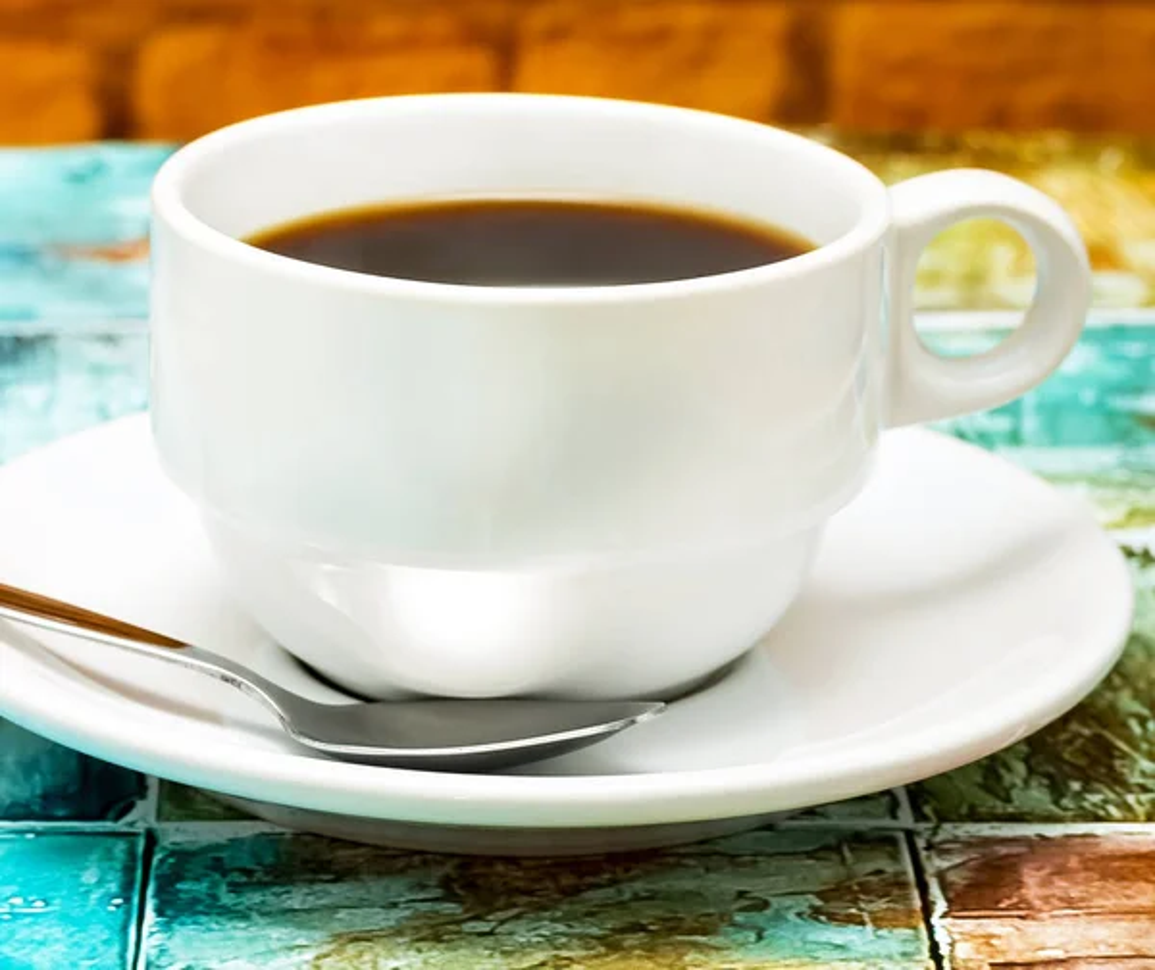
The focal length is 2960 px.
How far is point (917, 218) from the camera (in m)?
0.348
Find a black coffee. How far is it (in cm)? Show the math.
Location: (530, 243)
Edges: (249, 239), (811, 247)
Size in the image = √((811 - 249)² + (247 - 239)²) = 562 px
Physical size ≈ 7.0 cm
Distance = focal length × physical size / size in the image = 2960 × 7.0 / 562 = 36.9 cm
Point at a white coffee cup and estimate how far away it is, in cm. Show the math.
Location: (553, 395)
Edges: (160, 433), (1077, 333)
Size in the image = √((1077 - 160)² + (433 - 333)²) = 922 px
Physical size ≈ 10.0 cm
Distance = focal length × physical size / size in the image = 2960 × 10.0 / 922 = 32.1 cm
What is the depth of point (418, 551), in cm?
31.5
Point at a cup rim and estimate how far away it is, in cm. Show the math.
Location: (499, 295)
Edges: (153, 197), (886, 226)
Size in the image = √((886 - 153)² + (226 - 197)²) = 734 px
Physical size ≈ 8.0 cm
Distance = focal length × physical size / size in the image = 2960 × 8.0 / 734 = 32.3 cm
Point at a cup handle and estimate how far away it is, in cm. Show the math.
Location: (1021, 347)
Edges: (951, 416), (1007, 178)
Size in the image = √((1007 - 951)² + (416 - 178)²) = 244 px
Physical size ≈ 3.0 cm
Distance = focal length × physical size / size in the image = 2960 × 3.0 / 244 = 36.4 cm
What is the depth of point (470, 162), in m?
0.379
